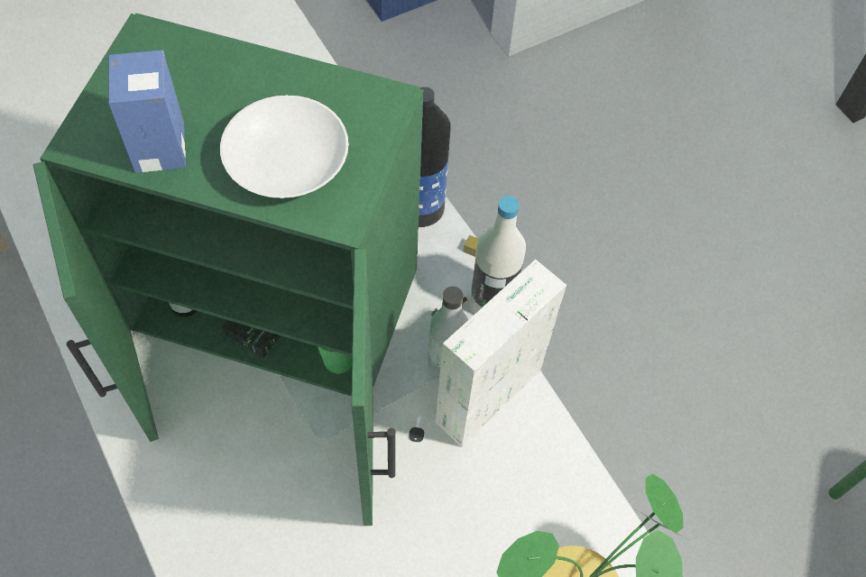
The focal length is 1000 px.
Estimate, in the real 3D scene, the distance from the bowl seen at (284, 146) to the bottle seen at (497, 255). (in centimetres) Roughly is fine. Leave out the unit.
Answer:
41
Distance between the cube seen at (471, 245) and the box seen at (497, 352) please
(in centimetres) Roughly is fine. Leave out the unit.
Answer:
42
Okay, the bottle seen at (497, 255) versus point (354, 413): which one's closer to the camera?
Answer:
point (354, 413)
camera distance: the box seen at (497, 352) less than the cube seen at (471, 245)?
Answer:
Yes.
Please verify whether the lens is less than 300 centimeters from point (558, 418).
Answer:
Yes.
